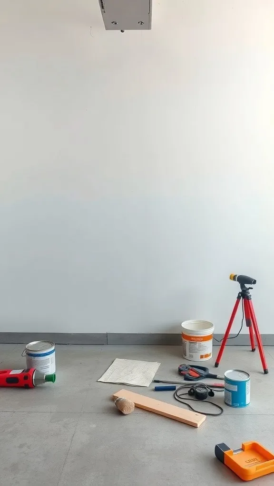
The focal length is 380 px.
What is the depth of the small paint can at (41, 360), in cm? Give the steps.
Opposite edges: (45, 340), (45, 375)
Physical size ≈ 22.5 cm
Size in the image = 375 - 340 = 35 px
Depth = focal length * physical size / size in the image = 380 * 22.5 / 35 = 244.3 cm
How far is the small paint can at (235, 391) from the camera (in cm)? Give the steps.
Opposite edges: (237, 369), (237, 408)
Physical size ≈ 21.8 cm
Size in the image = 408 - 369 = 39 px
Depth = focal length * physical size / size in the image = 380 * 21.8 / 39 = 212.4 cm
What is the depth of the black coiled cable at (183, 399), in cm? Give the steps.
Opposite edges: (173, 394), (223, 410)
Physical size ≈ 31.5 cm
Size in the image = sqrt((223 - 173)^2 + (410 - 394)^2) = 52 px
Depth = focal length * physical size / size in the image = 380 * 31.5 / 52 = 230.2 cm
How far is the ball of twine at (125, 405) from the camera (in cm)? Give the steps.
Opposite edges: (114, 405), (134, 405)
Physical size ≈ 11.0 cm
Size in the image = 134 - 114 = 20 px
Depth = focal length * physical size / size in the image = 380 * 11.0 / 20 = 209.0 cm
